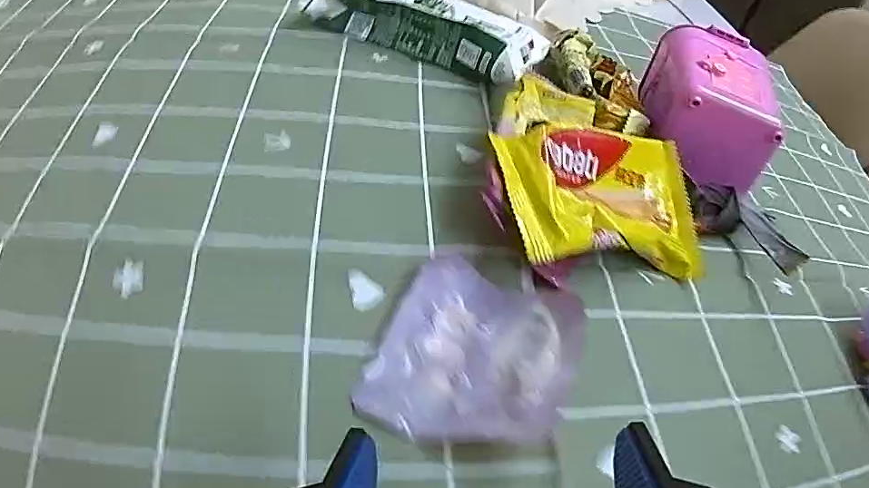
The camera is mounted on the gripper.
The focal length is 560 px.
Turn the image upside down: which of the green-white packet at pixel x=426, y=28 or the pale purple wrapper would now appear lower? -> the green-white packet
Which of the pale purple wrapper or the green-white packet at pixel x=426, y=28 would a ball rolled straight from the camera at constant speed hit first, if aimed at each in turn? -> the pale purple wrapper
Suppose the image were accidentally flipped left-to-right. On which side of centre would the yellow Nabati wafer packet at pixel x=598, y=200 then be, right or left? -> left
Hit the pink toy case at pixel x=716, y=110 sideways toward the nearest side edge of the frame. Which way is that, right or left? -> right
